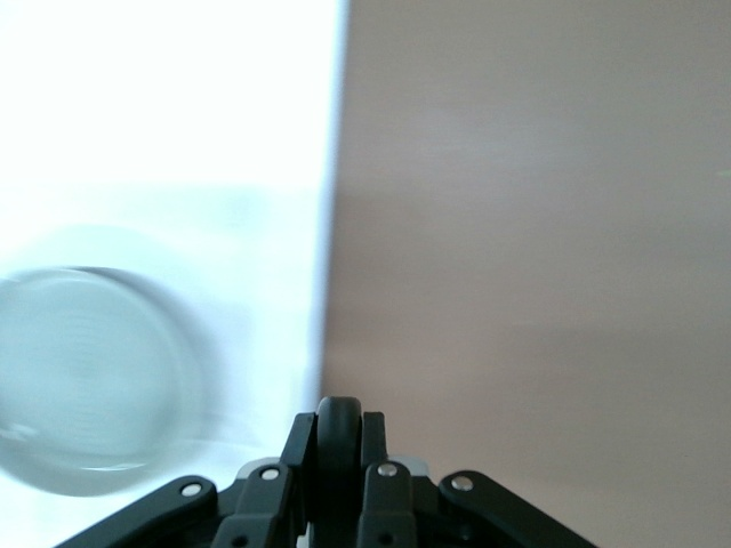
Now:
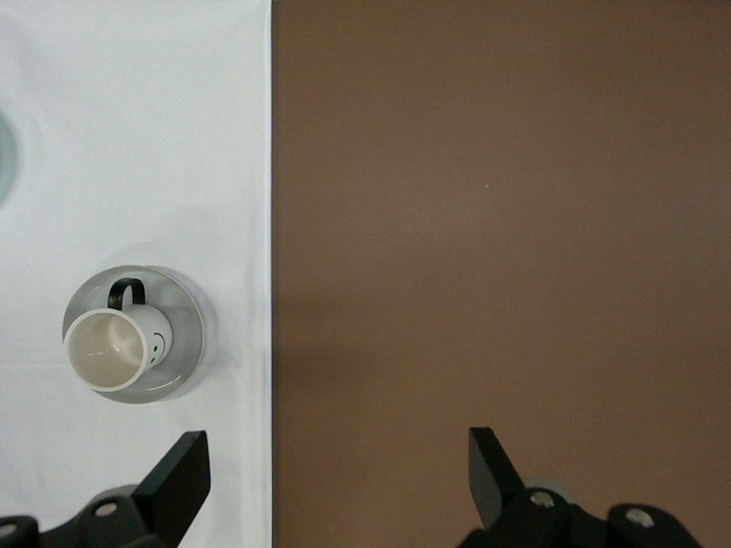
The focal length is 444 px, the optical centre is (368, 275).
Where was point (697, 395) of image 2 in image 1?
out of view
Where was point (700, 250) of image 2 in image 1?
out of view
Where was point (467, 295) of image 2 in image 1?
[641, 367]
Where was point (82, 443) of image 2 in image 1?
out of view
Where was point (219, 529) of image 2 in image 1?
out of view
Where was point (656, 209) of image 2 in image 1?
out of view
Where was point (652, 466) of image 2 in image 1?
out of view
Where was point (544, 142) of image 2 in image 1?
out of view
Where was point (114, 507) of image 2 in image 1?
on the gripper
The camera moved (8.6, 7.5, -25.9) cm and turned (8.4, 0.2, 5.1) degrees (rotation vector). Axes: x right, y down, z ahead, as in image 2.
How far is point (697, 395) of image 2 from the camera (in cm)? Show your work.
In image 1: out of view, so can't triangulate
Depth ≈ 59.5 cm
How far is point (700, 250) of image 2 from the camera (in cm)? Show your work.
In image 1: out of view, so can't triangulate
Depth ≈ 58.2 cm
